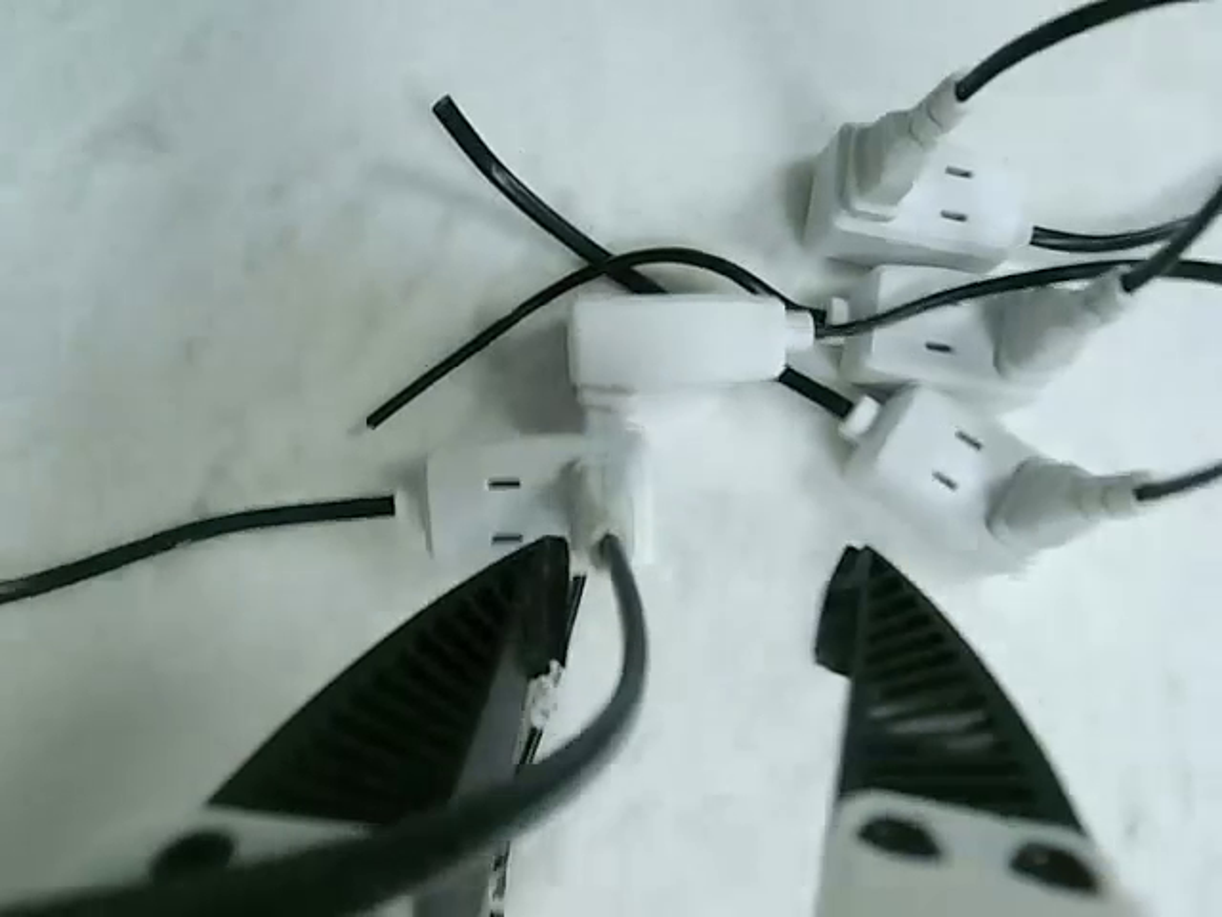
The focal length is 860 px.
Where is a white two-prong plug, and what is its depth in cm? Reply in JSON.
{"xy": [898, 195], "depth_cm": 20.0}
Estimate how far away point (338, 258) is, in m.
0.220
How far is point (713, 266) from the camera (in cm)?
21.8
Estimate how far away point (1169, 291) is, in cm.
23.1
